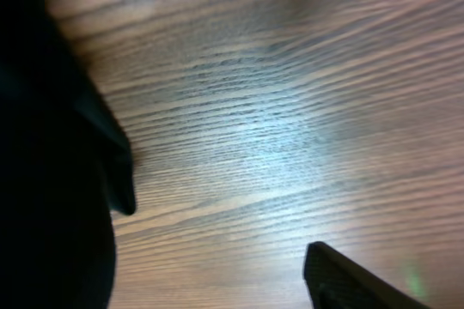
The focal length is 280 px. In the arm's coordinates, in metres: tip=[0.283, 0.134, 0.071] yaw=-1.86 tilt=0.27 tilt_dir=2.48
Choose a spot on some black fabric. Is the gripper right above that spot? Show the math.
Black fabric: pixel (2, 71)
Going straight down, the gripper lands at: (221, 131)
Offset right in the image ≈ -0.107 m
Offset up in the image ≈ 0.033 m
Image right, in the arm's axes = (cos(yaw), sin(yaw)) = (cos(-1.86), sin(-1.86)) = (-0.285, -0.958)
Image up, in the arm's axes = (-sin(yaw), cos(yaw)) = (0.958, -0.285)
Move = offset right * image right + offset up * image up = -0.107 * (-0.285, -0.958) + 0.033 * (0.958, -0.285) = (0.062, 0.093) m
New position = tip + move = (0.283, 0.134) + (0.062, 0.093) = (0.345, 0.227) m
Distance to move = sqrt(0.062^2 + 0.093^2) = 0.112 m
Lined up (within 0.02 m)? 0.112 >= 0.02, so no
